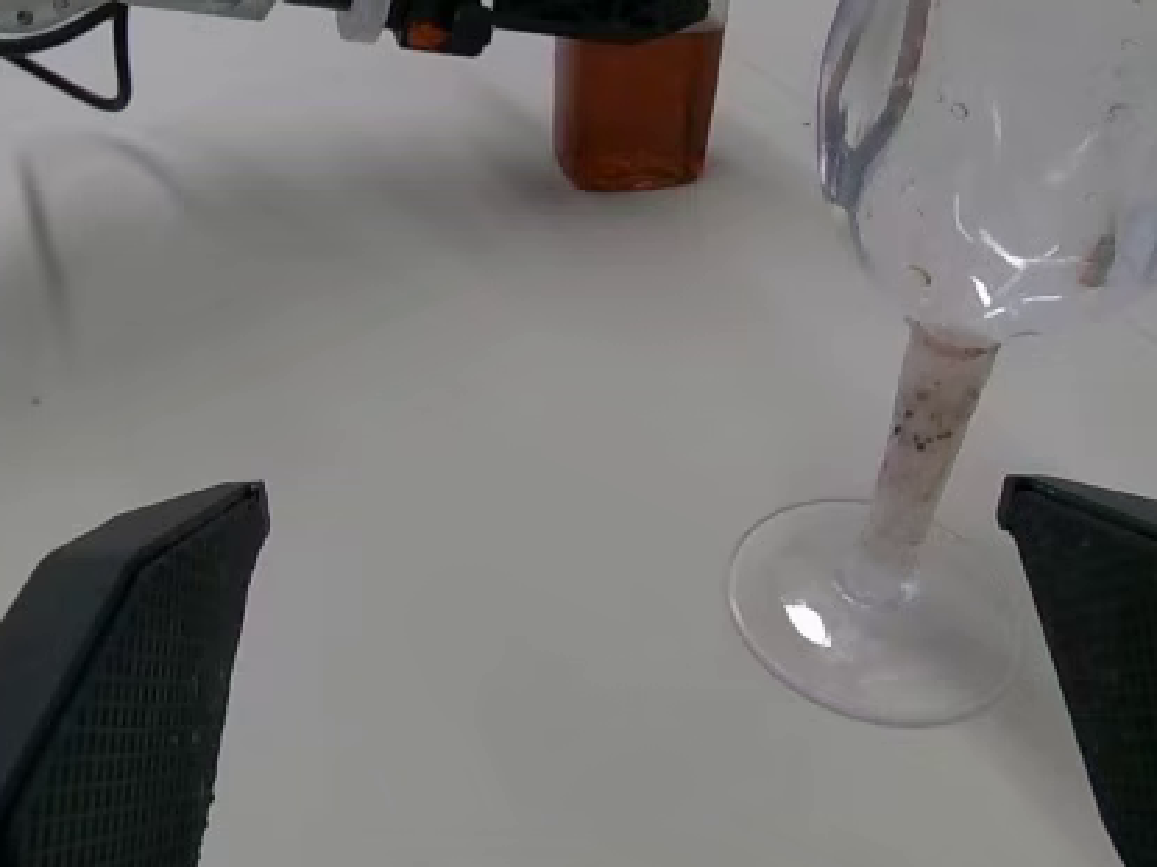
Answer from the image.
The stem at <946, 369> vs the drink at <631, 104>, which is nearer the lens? The stem
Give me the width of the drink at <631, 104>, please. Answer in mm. Roughly 57 mm
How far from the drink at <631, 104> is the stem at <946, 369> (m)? Roughly 0.225 m
